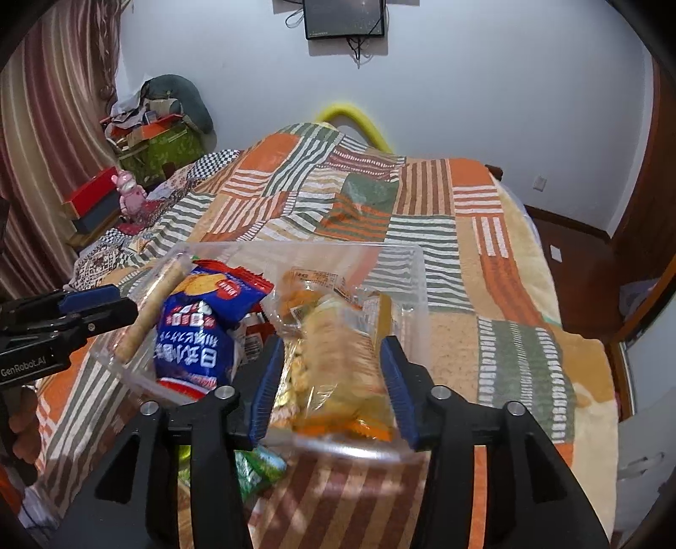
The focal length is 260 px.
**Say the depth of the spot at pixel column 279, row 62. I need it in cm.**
Around 104.8 centimetres

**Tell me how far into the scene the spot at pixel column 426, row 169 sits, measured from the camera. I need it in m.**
Around 0.549 metres

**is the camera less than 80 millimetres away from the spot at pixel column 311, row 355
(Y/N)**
N

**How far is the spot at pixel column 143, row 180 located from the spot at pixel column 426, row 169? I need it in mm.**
Around 1623 millimetres

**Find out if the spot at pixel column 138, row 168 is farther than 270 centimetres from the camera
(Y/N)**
N

